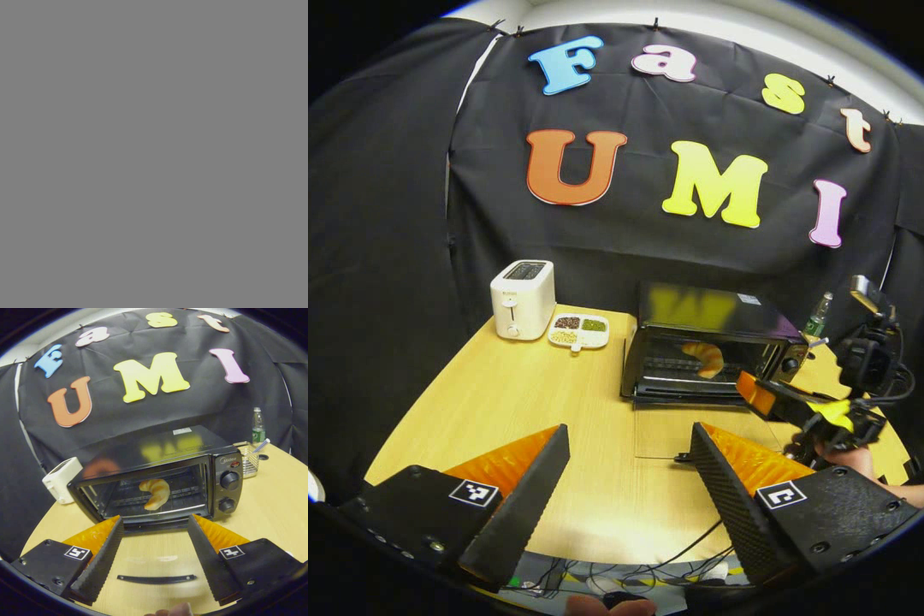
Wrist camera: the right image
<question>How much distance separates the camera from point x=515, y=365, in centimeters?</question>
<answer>Roughly 54.1 centimeters from the viewpoint.</answer>
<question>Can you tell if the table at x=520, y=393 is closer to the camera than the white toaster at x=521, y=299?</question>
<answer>Yes.</answer>
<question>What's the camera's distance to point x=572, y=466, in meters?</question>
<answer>0.338 meters or so.</answer>
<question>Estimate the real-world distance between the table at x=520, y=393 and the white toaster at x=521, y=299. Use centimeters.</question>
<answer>Best guess: 22.6 centimeters.</answer>
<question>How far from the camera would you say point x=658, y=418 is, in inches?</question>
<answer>Estimated at 17.3 inches.</answer>
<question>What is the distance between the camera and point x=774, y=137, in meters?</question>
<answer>I'd say 0.606 meters.</answer>
